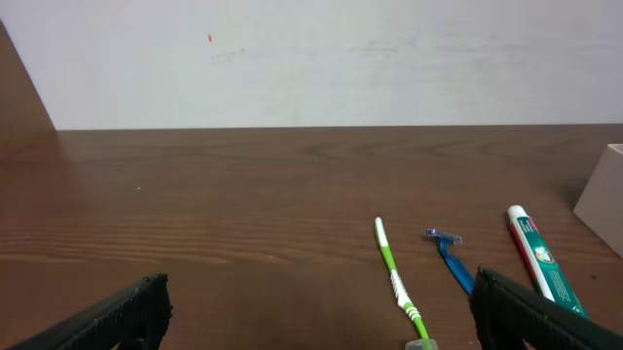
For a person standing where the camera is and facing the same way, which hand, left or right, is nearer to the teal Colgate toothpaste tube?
right
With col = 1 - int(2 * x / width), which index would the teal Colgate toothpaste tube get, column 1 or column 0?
column 0
